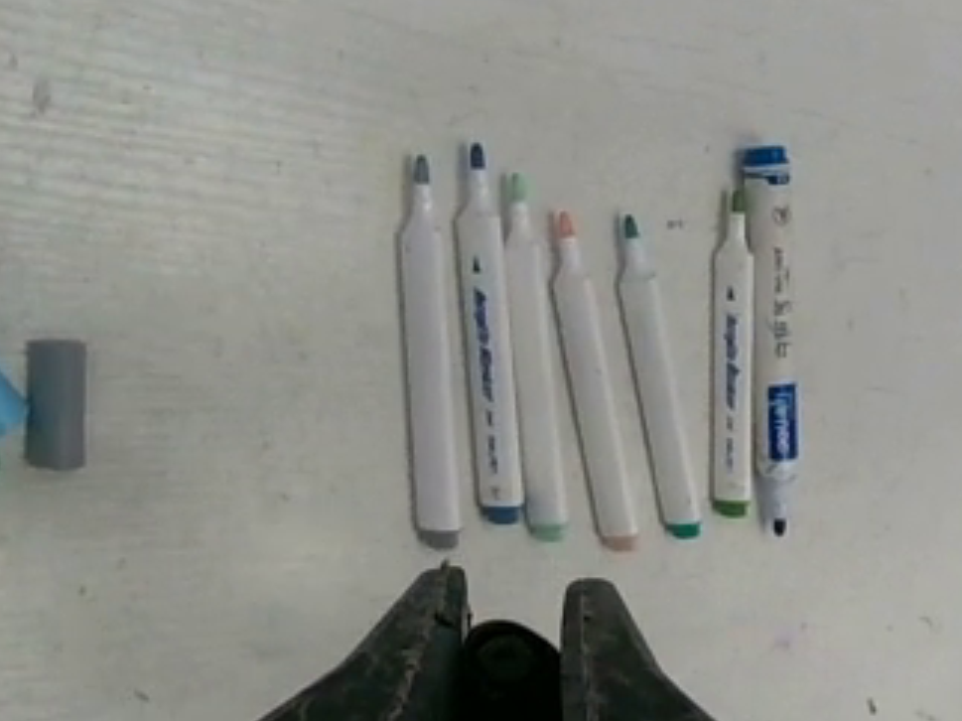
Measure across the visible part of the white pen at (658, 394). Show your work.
True size ≈ 11.2 cm
Opposite edges: (626, 216), (685, 538)
Size in pixels = √((685 − 626)² + (538 − 216)²) = 327 px
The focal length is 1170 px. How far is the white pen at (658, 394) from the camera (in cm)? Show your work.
Depth = focal length × true size / size in pixels = 1170 × 11.2 / 327 = 40.1 cm
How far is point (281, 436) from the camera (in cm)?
31.8
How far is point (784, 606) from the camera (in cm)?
45.3
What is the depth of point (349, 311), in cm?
32.2
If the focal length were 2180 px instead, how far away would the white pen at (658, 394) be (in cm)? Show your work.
Depth = focal length × true size / size in pixels = 2180 × 11.2 / 327 = 74.7 cm
